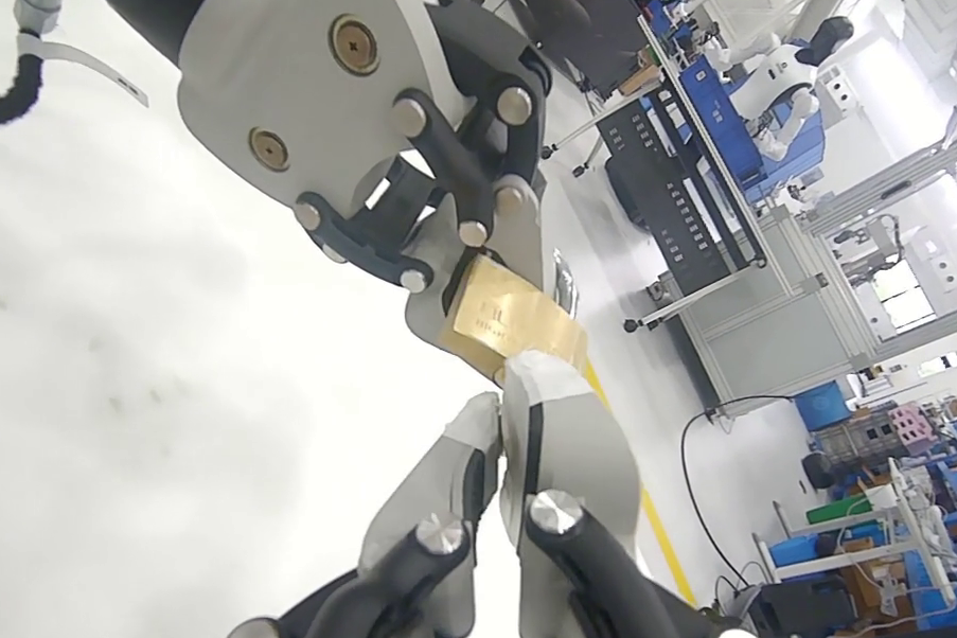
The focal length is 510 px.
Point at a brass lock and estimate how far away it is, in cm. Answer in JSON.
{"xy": [502, 315], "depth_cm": 15.0}
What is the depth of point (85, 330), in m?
0.22
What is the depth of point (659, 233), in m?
2.73
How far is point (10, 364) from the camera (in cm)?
19.9
